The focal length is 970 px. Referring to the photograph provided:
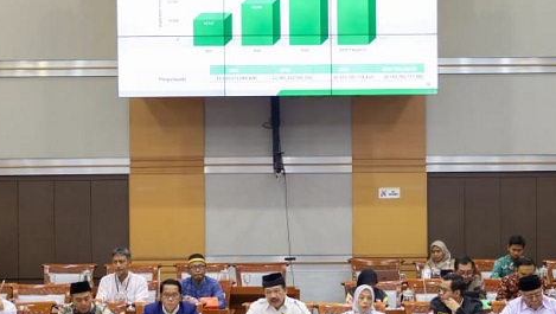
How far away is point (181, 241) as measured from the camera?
45.9 feet

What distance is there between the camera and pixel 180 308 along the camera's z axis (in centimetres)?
877

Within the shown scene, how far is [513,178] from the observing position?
14.1 m

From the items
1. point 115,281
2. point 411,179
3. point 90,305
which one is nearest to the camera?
point 90,305

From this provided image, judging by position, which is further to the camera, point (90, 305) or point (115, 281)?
point (115, 281)

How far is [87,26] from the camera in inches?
558

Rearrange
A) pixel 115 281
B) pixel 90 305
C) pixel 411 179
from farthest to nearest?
pixel 411 179, pixel 115 281, pixel 90 305

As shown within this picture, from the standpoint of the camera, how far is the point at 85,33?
1419cm

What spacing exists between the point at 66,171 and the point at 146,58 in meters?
2.38

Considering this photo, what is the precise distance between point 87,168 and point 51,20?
221cm

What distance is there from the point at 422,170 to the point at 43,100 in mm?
5601

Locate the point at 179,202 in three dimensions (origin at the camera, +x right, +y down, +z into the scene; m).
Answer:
(-1.42, 0.65, 14.06)

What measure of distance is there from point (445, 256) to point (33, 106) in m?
6.29

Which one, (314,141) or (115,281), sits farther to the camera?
(314,141)

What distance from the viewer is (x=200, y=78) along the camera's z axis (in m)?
12.9

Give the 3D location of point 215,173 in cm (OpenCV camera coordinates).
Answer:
(-91, 24, 1409)

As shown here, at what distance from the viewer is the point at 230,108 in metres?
14.1

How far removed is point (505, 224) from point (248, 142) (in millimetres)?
3936

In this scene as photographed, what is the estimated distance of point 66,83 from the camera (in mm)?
14223

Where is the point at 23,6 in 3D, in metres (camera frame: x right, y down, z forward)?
(-3.69, -2.18, 14.18)

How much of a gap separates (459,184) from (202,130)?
3.82 metres

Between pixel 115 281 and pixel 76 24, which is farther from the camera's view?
pixel 76 24

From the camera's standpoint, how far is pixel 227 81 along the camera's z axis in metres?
12.9
